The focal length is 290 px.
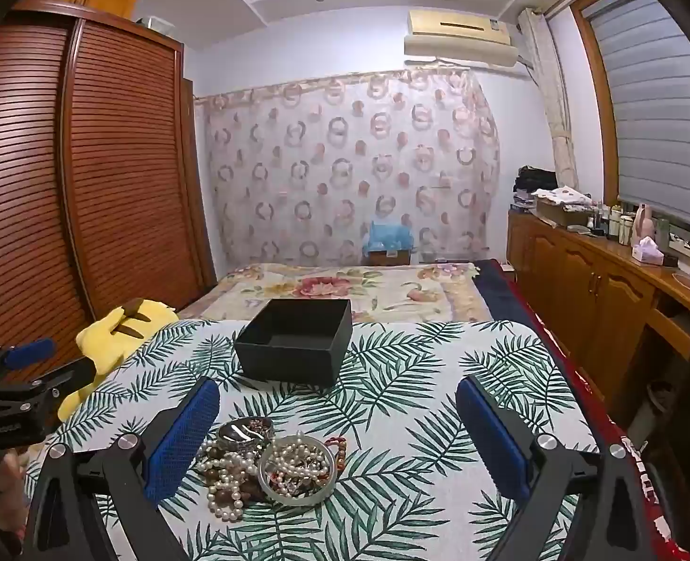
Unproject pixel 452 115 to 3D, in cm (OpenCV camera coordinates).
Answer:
(79.6, -123.6, 182.0)

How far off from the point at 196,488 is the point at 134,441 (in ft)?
0.718

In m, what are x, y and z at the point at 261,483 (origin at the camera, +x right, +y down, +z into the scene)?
(-0.070, 0.169, 0.195)

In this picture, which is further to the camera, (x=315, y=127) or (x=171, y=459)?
(x=315, y=127)

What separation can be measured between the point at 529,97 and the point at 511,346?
238.3 cm

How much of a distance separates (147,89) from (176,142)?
34.3 centimetres

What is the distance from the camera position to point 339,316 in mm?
427

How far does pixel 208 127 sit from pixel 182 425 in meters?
2.596

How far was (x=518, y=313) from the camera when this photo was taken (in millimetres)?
974

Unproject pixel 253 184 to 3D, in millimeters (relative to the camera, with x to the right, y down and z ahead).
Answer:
(-727, -777, 2165)

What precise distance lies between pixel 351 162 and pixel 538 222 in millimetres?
1390

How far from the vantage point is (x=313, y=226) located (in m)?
2.247

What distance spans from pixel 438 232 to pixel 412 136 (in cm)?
75.2

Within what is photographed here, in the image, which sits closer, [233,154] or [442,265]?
[442,265]

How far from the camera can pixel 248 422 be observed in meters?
0.265

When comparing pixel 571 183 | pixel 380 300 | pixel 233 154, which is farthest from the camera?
pixel 233 154

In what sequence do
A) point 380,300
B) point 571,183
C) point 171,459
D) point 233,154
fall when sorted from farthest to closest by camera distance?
point 233,154 → point 571,183 → point 380,300 → point 171,459

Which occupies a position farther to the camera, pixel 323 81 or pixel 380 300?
pixel 323 81

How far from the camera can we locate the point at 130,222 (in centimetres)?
90.9

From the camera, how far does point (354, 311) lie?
3.723 feet

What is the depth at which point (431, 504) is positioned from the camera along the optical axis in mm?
179

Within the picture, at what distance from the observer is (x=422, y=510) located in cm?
17.4

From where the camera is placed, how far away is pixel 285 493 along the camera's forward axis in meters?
0.191
